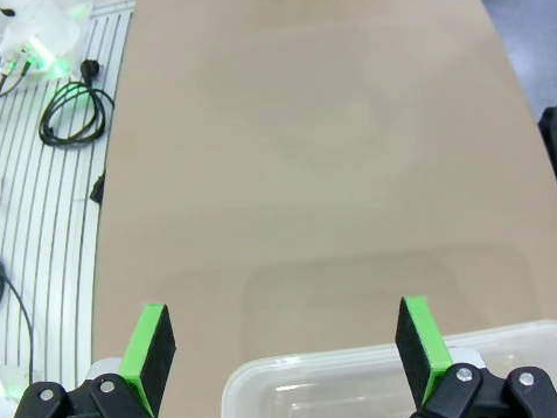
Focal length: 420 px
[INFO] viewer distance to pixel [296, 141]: 534 mm.
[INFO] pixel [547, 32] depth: 1684 mm.
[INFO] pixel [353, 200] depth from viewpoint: 498 mm.
